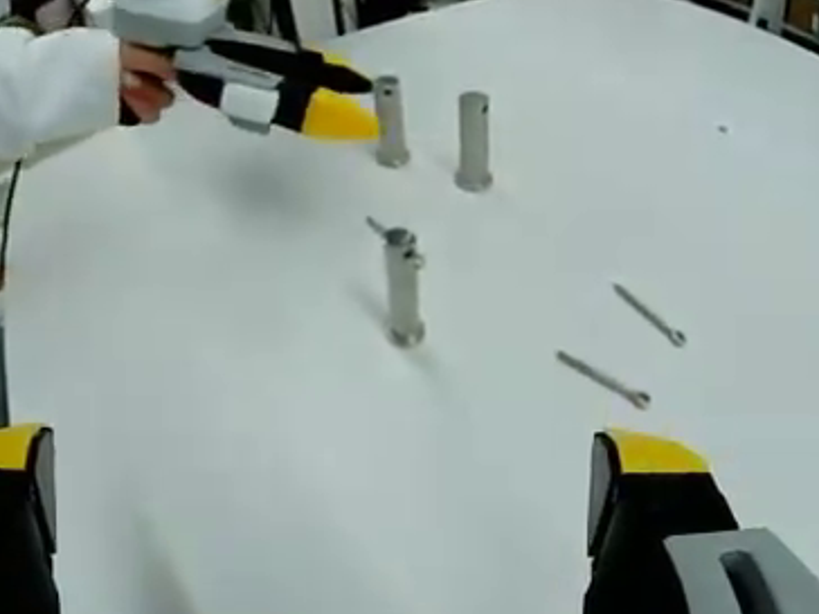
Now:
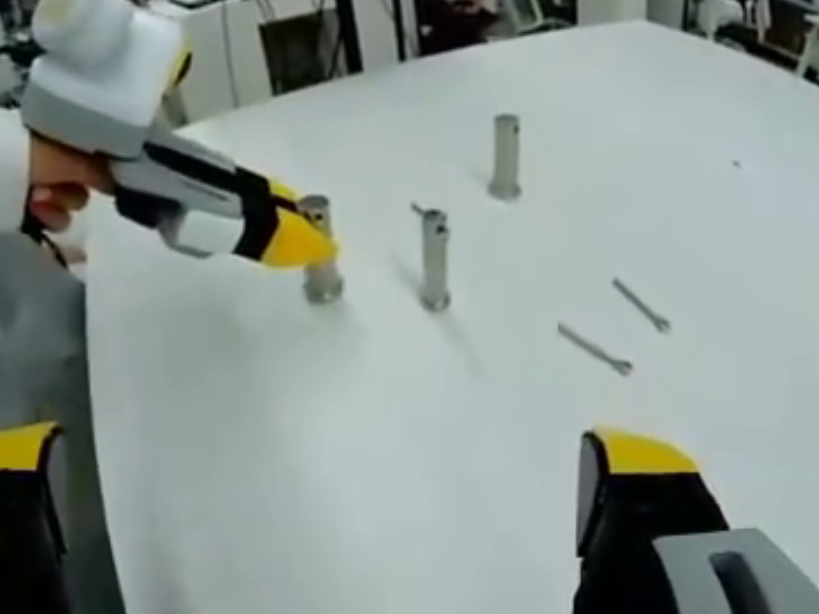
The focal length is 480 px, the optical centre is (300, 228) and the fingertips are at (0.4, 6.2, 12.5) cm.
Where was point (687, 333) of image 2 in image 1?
[700, 343]
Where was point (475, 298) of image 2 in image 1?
[454, 323]
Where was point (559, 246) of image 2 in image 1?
[545, 247]
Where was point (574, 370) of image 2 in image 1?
[580, 404]
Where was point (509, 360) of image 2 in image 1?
[504, 405]
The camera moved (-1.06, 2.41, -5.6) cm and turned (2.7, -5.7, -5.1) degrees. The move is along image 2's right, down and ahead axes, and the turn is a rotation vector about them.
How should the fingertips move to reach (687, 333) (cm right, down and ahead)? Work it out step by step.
Match in image 1: (700, 343)
Lens distortion: too large to triangulate
Depth by eye: about 20.8 cm
Right of the camera: about 22.6 cm
Down from the camera: about 6.2 cm
Offset = (right, down, depth) - fingertips = (22.6, 6.2, 20.8) - (0.4, 6.2, 12.5) = (22.2, 0.0, 8.3) cm
Would the fingertips close on that exact spot? no
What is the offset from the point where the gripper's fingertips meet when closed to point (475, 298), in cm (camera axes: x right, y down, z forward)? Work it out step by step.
Match in image 1: (454, 323)
Lens distortion: small
Corrected for the turn = (454, 323) rotated by (-2.7, 5.7, 5.1) degrees = (500, 367)
Parallax in y = 367 - 298 = 69 px
Pixels from centre = 367 - 228 = 139 px
Depth = (focal length * move down - pixels from centre * move ahead) / parallax = (480 * 2.41 - 139 * (-5.6)) / 69 = (1156.8 - (-778.4)) / 69 = 1935.2 / 69 = 28.0 cm
Right of the camera: about 10.9 cm
Down from the camera: about 4.3 cm
Offset = (right, down, depth) - fingertips = (10.9, 4.3, 28.0) - (0.4, 6.2, 12.5) = (10.5, -1.9, 15.5) cm
Would the fingertips close on that exact spot? no
